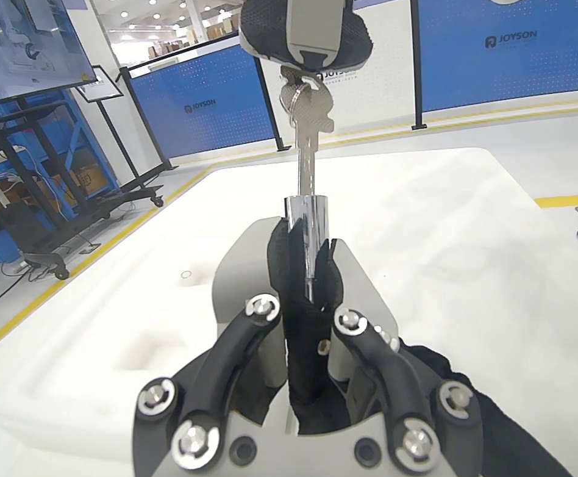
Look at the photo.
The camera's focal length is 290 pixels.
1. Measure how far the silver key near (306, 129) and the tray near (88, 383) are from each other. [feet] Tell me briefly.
I get 0.7 feet.
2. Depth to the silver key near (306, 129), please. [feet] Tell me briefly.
I'd say 0.4 feet.
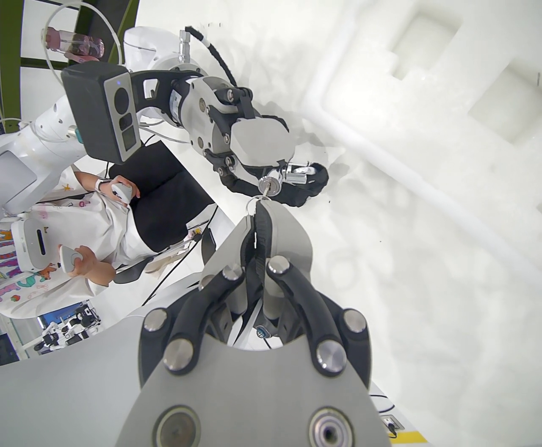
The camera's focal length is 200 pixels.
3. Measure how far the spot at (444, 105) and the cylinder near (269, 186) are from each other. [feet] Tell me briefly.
I get 0.5 feet.
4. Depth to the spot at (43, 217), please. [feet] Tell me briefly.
I'd say 2.0 feet.
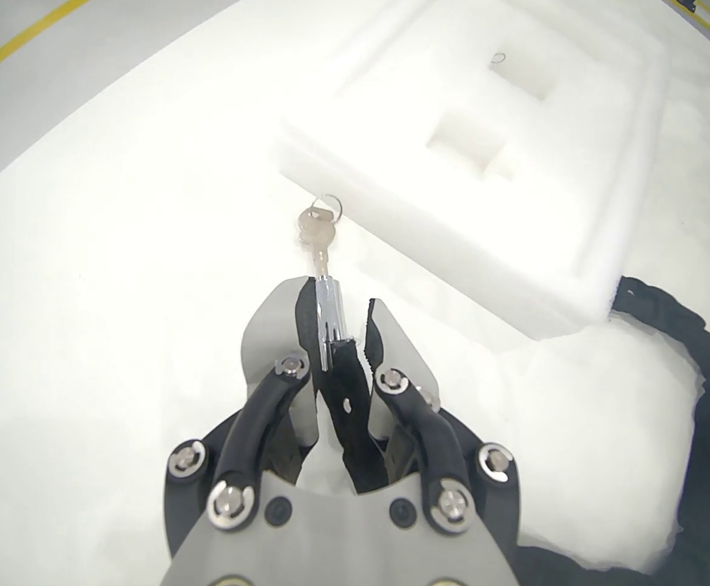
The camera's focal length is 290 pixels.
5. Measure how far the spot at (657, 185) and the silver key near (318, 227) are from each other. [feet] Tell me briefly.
I get 1.0 feet.
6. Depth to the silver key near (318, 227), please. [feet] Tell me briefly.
I'd say 0.6 feet.
